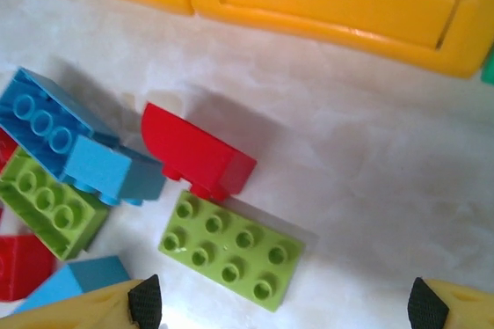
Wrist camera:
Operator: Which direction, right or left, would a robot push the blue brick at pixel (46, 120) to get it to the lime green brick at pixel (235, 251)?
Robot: right
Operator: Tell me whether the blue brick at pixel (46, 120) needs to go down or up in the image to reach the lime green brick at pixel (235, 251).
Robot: down
